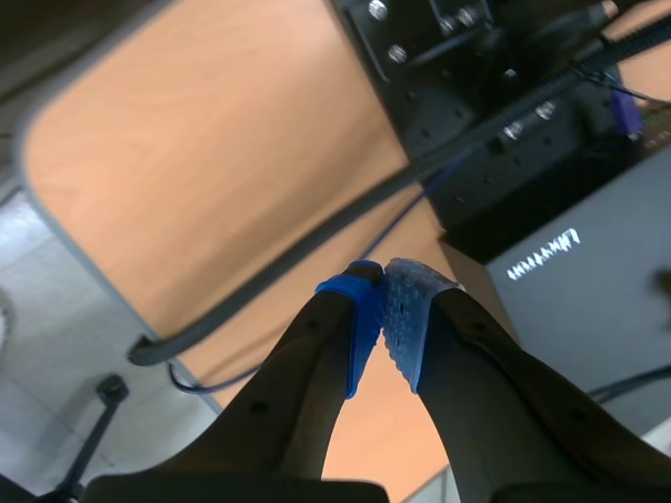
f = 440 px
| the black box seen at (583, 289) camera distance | 0.318 m |
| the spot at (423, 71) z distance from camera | 0.319 m |
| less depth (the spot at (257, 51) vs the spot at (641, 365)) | the spot at (257, 51) |
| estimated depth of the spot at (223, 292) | 0.335 m |
